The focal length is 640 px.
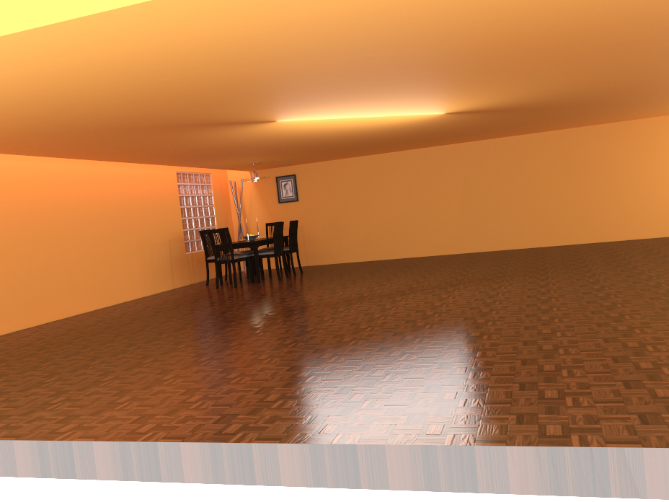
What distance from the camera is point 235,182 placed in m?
11.0

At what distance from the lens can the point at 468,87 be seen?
16.6ft

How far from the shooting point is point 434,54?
380cm

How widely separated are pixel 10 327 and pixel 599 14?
19.3 ft

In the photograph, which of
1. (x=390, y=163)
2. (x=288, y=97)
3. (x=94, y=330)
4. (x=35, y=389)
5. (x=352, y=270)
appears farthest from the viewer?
(x=390, y=163)

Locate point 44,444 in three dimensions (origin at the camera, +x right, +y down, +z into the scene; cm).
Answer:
(-125, 84, 275)

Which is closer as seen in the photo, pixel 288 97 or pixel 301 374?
pixel 301 374

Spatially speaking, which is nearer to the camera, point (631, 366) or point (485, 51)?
point (631, 366)

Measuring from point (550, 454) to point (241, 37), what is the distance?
2231 millimetres

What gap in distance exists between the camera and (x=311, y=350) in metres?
4.01

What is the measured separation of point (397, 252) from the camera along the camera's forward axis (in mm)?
10372

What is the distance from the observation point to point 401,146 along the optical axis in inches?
368

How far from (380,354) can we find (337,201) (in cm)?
704

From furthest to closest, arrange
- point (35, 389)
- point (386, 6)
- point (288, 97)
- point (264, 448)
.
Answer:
point (288, 97) > point (35, 389) > point (386, 6) > point (264, 448)

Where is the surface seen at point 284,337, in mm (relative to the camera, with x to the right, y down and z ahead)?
(-356, 617, 4542)

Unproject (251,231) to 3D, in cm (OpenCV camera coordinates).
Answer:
(-144, -33, 1111)

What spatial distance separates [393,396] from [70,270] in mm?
5486

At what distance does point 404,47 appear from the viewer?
3.56 m

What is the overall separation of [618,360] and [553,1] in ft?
5.65

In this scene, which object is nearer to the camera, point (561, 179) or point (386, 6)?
point (386, 6)

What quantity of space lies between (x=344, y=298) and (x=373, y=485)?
4.00 metres

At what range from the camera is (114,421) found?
2926 mm

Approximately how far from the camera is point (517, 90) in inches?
215
